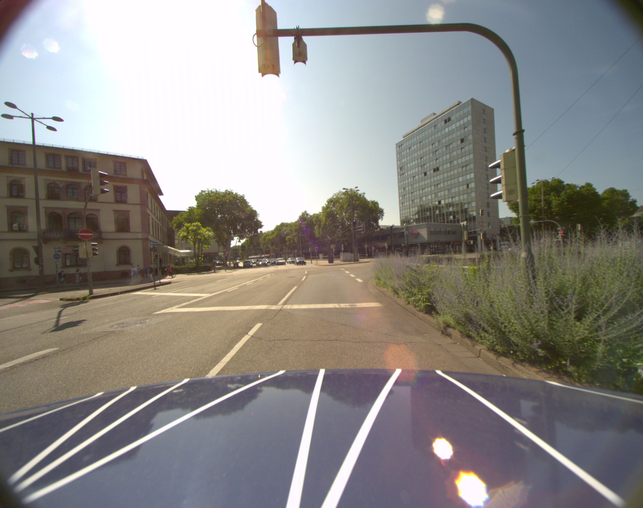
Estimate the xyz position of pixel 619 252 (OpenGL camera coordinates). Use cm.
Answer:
(434, 5, -330)

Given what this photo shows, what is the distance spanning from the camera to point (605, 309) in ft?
8.87

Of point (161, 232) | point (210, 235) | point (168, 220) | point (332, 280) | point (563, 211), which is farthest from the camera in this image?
point (563, 211)

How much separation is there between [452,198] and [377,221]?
24.3 m

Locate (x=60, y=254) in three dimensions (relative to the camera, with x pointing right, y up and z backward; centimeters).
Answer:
(-2683, 23, -2308)

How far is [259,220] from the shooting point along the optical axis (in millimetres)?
59484

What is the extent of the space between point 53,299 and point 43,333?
1196 centimetres

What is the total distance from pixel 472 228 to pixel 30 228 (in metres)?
86.4

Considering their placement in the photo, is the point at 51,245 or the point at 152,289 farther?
the point at 51,245

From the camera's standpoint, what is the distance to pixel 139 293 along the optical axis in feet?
46.2

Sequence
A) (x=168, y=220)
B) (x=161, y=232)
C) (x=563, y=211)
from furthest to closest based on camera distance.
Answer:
(x=563, y=211), (x=168, y=220), (x=161, y=232)

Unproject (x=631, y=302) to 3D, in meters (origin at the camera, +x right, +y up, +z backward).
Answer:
(3.92, -0.58, -2.87)

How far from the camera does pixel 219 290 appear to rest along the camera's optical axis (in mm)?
12676

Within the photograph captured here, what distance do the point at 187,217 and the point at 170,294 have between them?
4321cm

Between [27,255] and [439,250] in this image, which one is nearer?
[27,255]

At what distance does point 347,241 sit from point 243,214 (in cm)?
3663

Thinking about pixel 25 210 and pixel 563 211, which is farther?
pixel 563 211

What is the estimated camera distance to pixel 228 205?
51672 millimetres

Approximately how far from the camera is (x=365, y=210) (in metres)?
77.0

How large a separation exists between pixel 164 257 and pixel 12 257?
796 inches

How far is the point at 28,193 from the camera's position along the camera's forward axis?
25.3m

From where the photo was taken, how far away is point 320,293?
9.86 metres

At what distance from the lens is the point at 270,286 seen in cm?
1283
